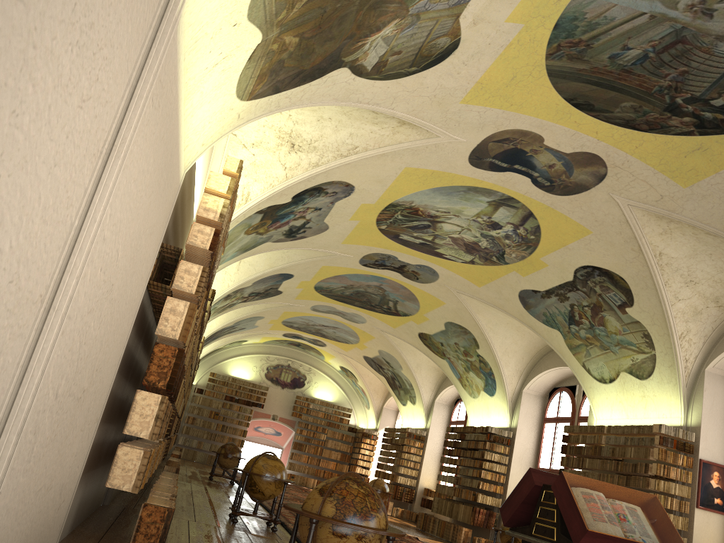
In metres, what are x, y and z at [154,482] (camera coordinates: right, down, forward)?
(-5.43, 5.19, 16.39)

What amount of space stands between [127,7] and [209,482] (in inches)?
785

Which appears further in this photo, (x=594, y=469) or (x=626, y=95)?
(x=594, y=469)

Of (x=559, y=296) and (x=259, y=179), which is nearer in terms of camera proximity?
(x=259, y=179)

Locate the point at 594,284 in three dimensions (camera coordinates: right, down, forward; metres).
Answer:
(5.38, 0.01, 14.52)

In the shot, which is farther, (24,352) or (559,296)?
(559,296)

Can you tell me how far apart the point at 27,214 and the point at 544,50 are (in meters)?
7.47

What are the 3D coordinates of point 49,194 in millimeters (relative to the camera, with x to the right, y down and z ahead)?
(-1500, -429, 3013)

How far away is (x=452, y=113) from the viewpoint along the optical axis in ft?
33.2

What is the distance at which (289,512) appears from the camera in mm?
16947

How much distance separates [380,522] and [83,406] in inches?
117

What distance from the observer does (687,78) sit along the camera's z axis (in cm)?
857

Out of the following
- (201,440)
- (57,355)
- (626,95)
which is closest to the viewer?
(57,355)

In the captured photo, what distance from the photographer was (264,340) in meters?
35.7

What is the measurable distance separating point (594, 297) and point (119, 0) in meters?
13.6

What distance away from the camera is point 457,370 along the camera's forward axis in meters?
23.9

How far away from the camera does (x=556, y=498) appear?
6906 millimetres

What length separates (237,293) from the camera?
66.6 feet

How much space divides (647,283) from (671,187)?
3063 mm

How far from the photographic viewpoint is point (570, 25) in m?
7.94

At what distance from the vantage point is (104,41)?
314 centimetres

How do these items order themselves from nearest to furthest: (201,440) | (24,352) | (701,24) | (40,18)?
(40,18) < (24,352) < (701,24) < (201,440)

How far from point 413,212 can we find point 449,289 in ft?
16.8
